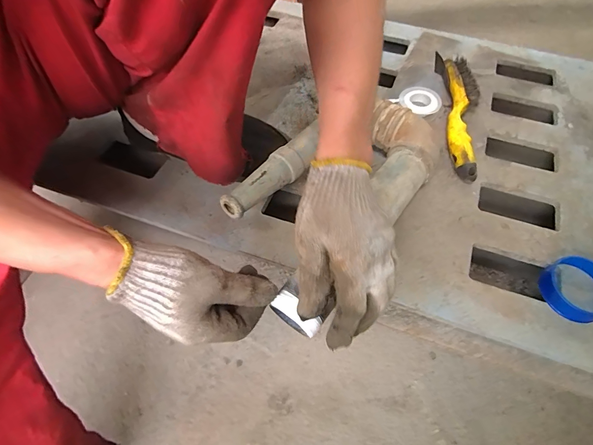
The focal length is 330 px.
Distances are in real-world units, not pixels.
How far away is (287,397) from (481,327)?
0.505 meters

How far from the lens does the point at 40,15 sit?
27.2cm

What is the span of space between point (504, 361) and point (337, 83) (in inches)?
16.88

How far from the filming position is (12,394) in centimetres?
45.1

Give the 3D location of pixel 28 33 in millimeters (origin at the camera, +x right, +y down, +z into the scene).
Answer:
(-221, -158, 302)

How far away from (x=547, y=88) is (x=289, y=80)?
0.478 metres

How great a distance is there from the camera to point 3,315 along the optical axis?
15.95 inches

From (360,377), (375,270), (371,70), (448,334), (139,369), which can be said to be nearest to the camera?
(375,270)

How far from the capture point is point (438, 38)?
0.661m

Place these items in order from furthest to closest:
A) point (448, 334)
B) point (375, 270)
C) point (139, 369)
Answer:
point (139, 369)
point (448, 334)
point (375, 270)

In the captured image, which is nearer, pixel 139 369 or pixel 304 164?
pixel 304 164

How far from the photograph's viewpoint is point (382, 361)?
2.441 feet

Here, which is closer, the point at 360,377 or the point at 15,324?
the point at 15,324

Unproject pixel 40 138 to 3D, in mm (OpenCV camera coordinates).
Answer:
(-298, -99, 423)

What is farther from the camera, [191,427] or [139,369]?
[139,369]

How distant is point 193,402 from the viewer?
0.760 meters

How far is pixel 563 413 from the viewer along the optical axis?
63.7 cm

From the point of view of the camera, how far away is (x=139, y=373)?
0.818 metres

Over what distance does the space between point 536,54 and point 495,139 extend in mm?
267

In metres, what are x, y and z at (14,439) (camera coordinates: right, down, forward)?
(-0.351, 0.273, 0.456)

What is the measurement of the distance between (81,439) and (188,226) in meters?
0.404

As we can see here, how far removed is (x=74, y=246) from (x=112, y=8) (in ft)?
0.578

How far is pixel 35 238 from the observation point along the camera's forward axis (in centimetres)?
27.9
